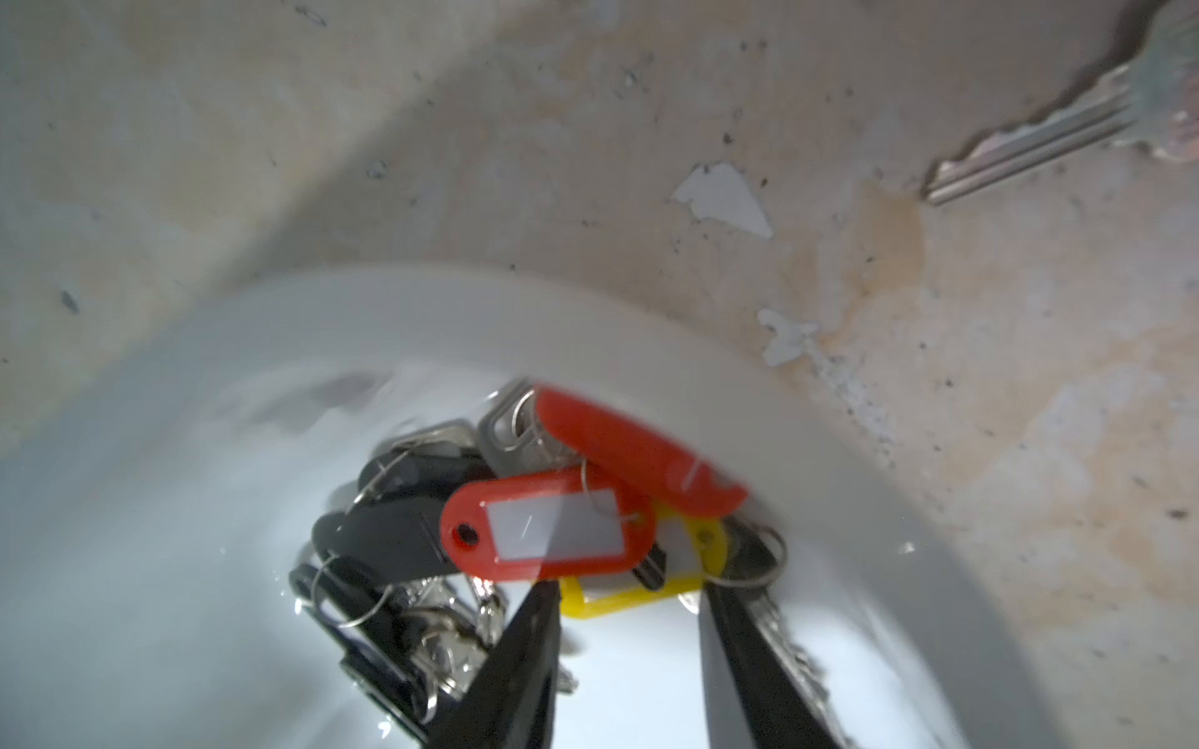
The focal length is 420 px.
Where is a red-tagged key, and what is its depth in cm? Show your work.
Position in the image: (522, 526)
Endpoints: (440, 534), (653, 514)
Size in pixels = √((653 - 440)² + (534 - 514)²) = 214 px
Actual size ≈ 4.9 cm
Depth = focal length × actual size / size in pixels = 420 × 4.9 / 214 = 9.6 cm
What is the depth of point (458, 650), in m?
0.12
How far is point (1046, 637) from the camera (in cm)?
9.2
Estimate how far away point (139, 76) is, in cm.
9.7
